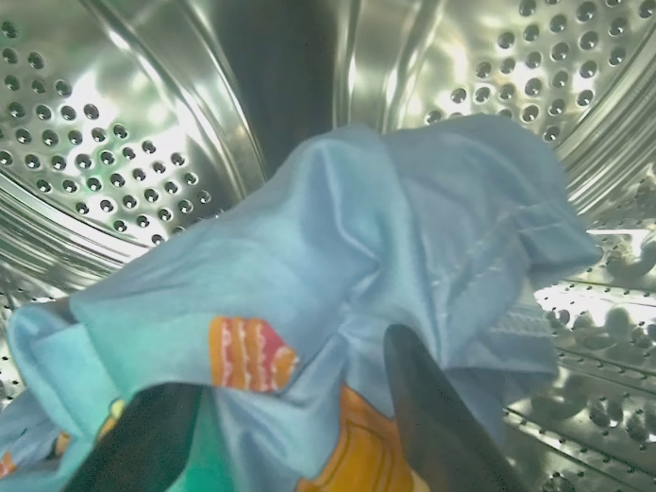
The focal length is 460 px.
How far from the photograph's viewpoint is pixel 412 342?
0.319 feet

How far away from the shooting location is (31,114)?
0.23 m

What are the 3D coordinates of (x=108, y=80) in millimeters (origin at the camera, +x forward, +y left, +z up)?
(237, 115, 87)

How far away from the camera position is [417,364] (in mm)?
92

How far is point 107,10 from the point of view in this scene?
219 millimetres

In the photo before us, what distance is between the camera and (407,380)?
89mm

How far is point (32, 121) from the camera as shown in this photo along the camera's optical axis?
23.4 centimetres

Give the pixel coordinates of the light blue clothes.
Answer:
(345,244)

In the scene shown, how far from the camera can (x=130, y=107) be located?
24.6 centimetres

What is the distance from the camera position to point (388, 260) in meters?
0.10
